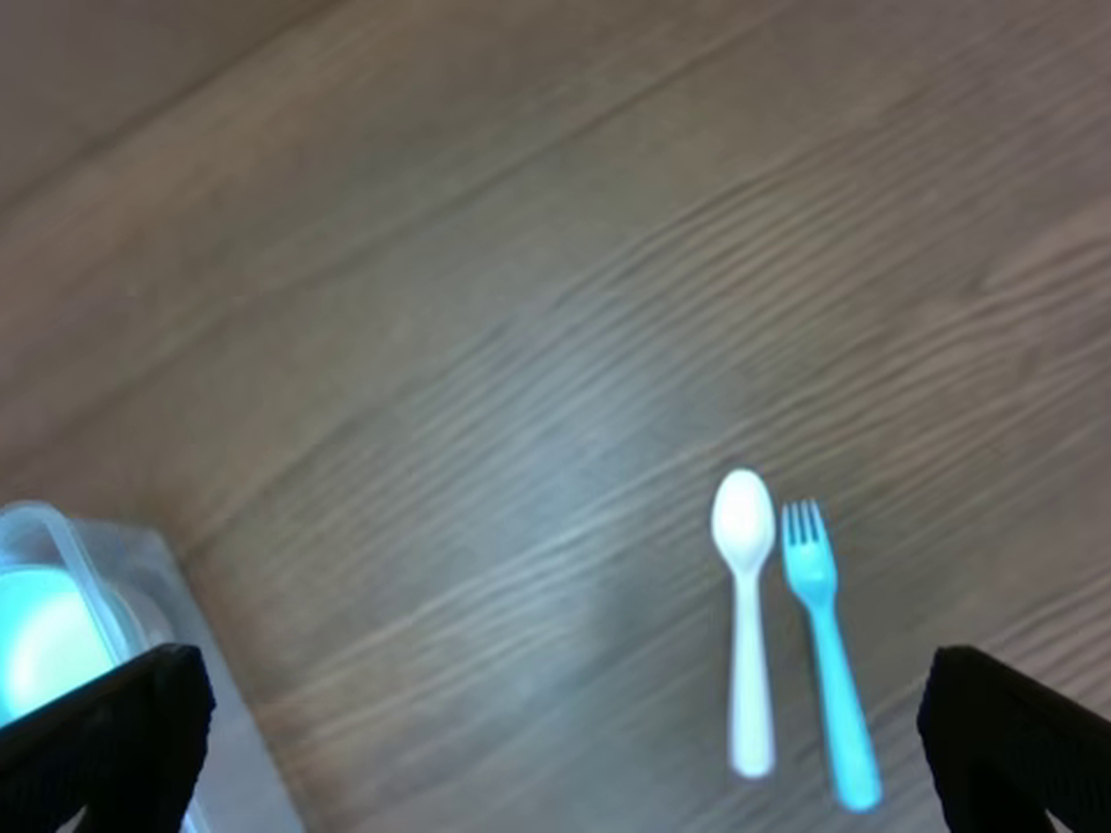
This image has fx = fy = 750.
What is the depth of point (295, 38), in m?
0.497
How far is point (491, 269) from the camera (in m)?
0.457
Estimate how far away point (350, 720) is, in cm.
42.6
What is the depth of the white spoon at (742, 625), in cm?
39.1
